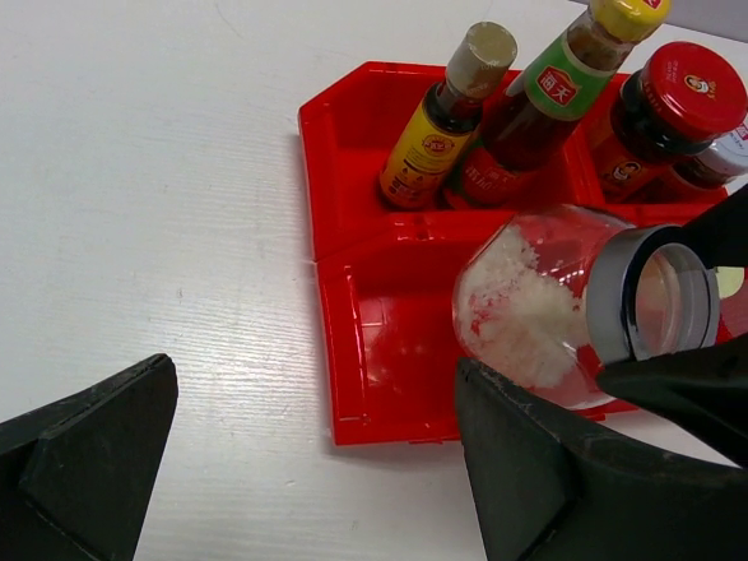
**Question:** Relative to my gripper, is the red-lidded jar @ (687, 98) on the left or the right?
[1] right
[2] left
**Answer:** [1] right

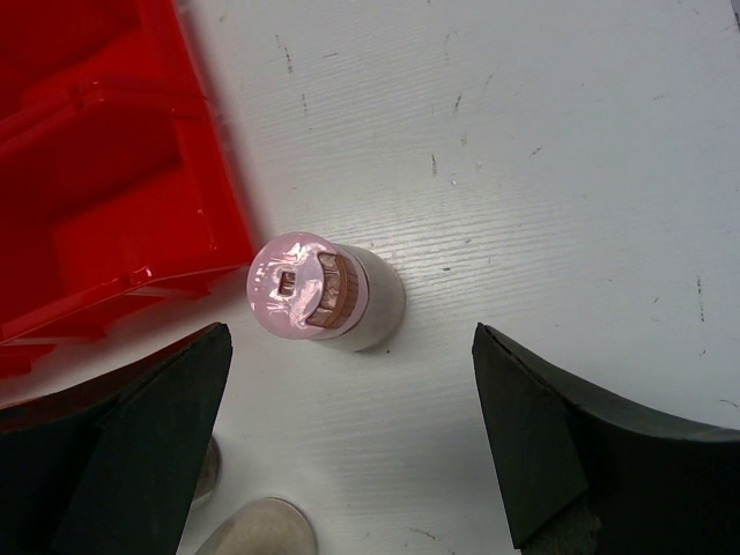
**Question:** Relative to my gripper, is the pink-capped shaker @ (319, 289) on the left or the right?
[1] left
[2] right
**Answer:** [1] left

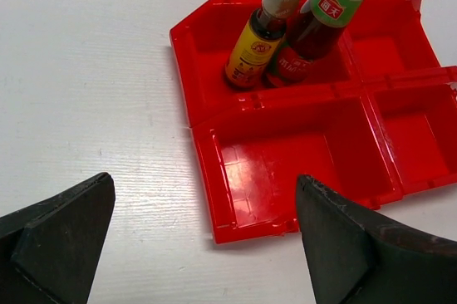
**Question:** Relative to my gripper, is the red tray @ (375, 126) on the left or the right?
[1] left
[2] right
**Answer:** [2] right

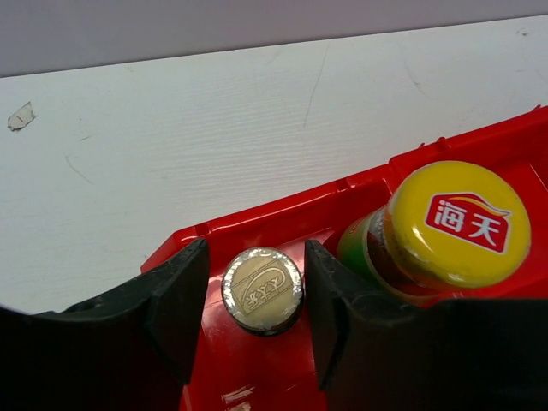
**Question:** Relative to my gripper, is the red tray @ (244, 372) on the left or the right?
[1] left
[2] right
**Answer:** [1] left

